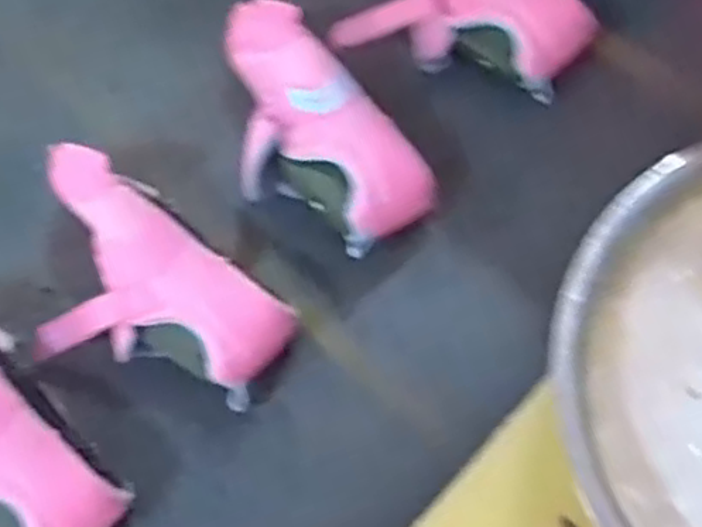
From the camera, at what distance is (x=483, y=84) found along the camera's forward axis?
80.9 centimetres

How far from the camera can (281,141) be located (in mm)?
720

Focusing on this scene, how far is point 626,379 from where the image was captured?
22.80 inches

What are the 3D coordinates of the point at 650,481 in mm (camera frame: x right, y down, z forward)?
(180, 130, 560)

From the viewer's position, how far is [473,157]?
0.785m

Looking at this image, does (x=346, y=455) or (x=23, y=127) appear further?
(x=23, y=127)

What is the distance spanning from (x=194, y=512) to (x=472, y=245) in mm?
290

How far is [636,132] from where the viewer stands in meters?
0.765

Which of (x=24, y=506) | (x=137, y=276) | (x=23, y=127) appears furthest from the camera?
(x=23, y=127)

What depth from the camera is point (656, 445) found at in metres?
0.571

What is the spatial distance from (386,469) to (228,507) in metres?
0.117

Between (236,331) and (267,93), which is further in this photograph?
(267,93)

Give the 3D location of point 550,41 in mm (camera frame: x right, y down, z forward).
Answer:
(164, -183, 756)

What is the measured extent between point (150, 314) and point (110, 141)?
0.747 feet

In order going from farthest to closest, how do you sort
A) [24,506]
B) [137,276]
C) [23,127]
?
[23,127] > [137,276] > [24,506]

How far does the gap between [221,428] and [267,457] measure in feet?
0.137

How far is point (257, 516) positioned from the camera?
66.1 centimetres

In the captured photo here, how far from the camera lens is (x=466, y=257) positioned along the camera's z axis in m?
0.720

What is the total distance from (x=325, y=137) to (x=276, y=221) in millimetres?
92

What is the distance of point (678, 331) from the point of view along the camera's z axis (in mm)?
588

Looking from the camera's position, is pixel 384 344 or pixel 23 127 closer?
pixel 384 344

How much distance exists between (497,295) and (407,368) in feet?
0.289

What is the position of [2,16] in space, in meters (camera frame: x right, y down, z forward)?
(-0.351, -0.249, 0.916)
